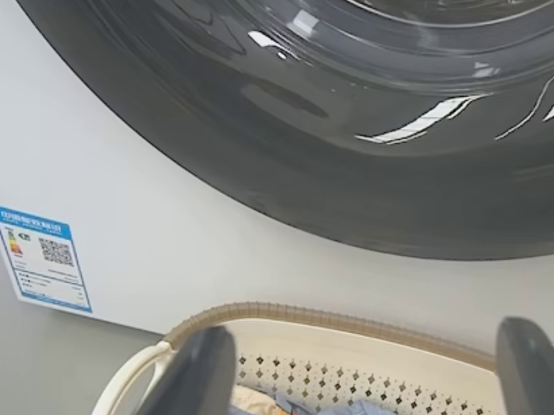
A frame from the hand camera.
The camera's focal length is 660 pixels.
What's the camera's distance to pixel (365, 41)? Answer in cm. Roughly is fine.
37 cm
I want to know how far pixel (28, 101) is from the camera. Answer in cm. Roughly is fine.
45 cm
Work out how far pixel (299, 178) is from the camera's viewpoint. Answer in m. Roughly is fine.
0.38 m
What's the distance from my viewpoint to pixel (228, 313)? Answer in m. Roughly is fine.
0.46 m
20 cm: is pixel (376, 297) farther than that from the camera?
yes
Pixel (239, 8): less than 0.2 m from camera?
no
